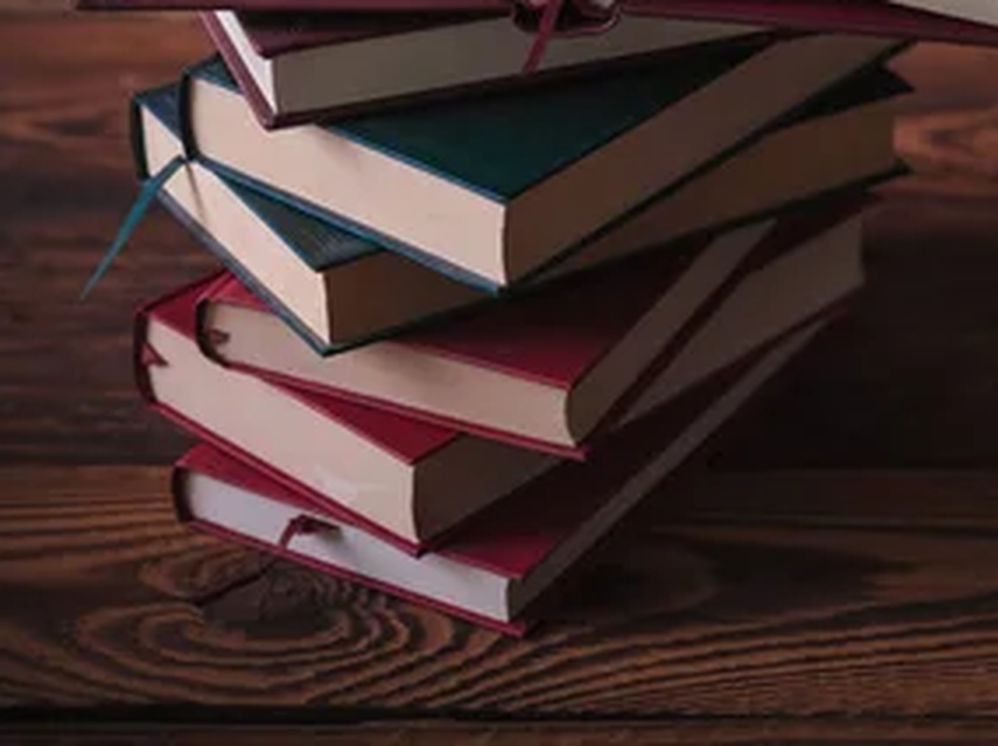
max dimension of the closed book at pixel [516, 148]: 0.2 meters
distance from camera to the closed book at pixel [516, 148]: 1.3 meters
